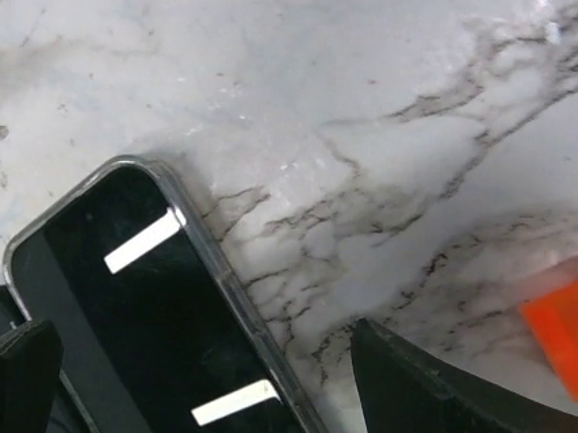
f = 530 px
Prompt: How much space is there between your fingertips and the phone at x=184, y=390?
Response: 2.7 cm

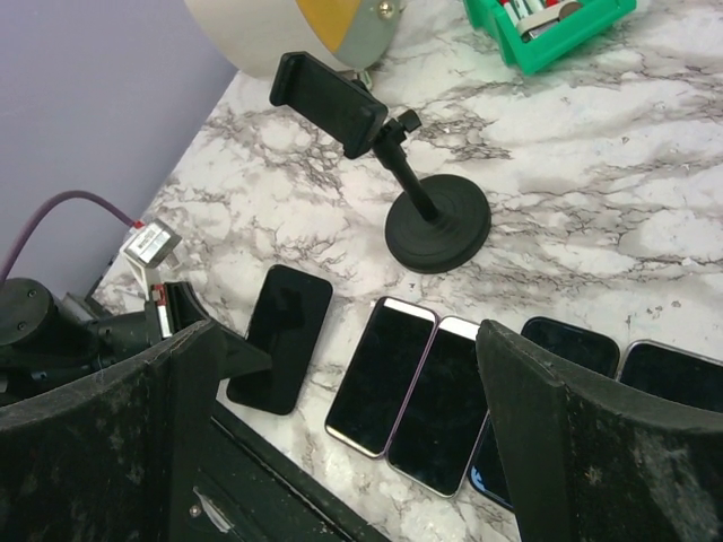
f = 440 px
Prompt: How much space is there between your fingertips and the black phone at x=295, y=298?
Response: 33.7 cm

